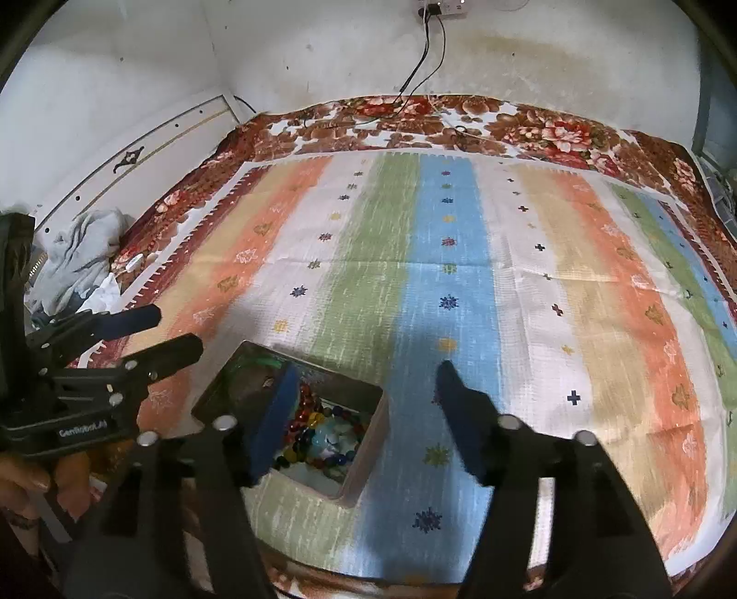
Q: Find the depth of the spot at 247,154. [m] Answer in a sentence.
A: From the lens, the spot at 247,154 is about 0.816 metres away.
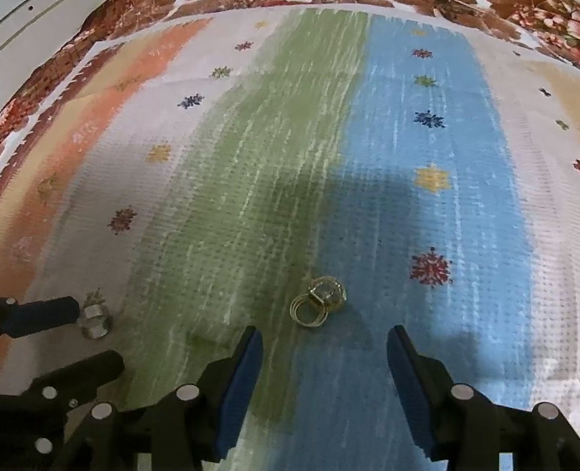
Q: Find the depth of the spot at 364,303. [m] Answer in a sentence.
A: From the lens, the spot at 364,303 is about 0.138 metres away.
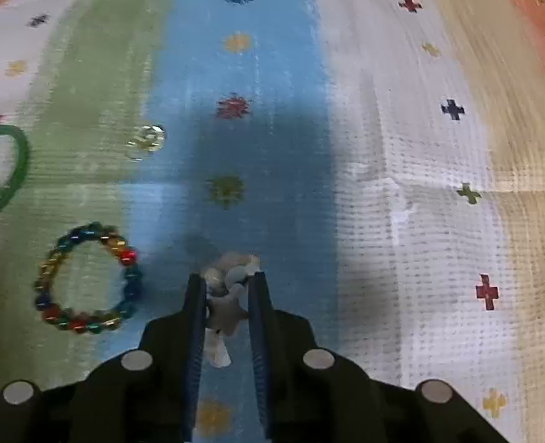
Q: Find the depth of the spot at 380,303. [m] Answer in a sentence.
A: From the lens, the spot at 380,303 is about 0.183 metres away.
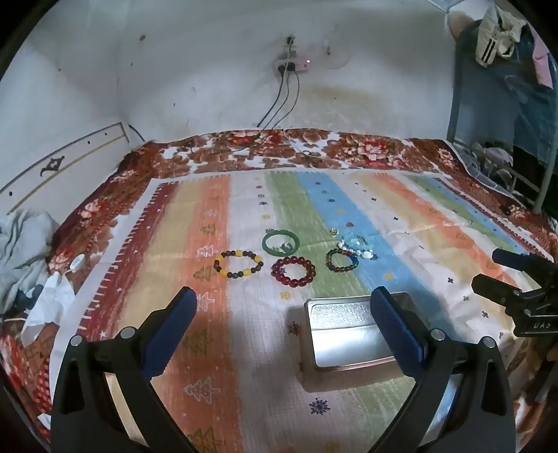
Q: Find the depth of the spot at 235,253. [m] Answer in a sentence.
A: From the lens, the spot at 235,253 is about 0.402 metres away.
